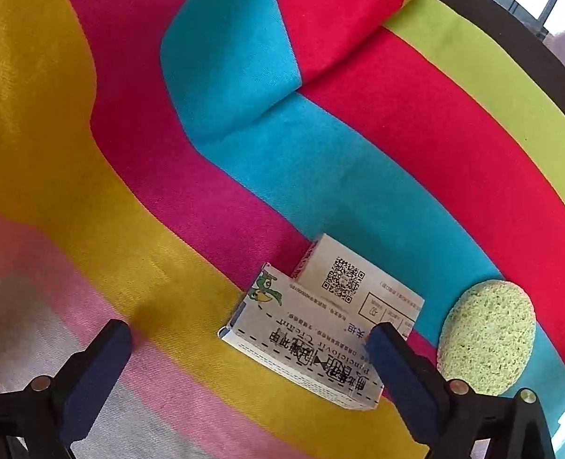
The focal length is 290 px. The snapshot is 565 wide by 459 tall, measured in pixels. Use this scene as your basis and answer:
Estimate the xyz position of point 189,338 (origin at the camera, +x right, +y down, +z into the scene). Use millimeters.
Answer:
(-36, 43, 104)

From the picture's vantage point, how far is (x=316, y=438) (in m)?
0.10

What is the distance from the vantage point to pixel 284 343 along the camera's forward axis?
90 millimetres

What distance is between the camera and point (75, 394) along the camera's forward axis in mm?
52

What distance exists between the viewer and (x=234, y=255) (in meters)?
0.12

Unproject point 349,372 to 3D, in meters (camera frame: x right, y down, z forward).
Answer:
(0.025, 0.051, 0.093)

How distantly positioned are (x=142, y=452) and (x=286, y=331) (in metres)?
0.07

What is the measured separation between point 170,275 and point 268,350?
0.05 meters

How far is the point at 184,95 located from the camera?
12.1cm

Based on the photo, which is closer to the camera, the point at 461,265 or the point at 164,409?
the point at 164,409

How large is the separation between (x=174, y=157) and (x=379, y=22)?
0.13 meters

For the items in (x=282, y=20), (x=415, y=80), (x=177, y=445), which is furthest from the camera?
(x=415, y=80)

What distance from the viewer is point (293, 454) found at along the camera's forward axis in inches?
3.61

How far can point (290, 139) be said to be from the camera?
0.438ft

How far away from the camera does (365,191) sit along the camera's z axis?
5.24 inches

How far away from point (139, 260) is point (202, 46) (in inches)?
3.93

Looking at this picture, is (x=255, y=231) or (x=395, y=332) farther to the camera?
(x=255, y=231)
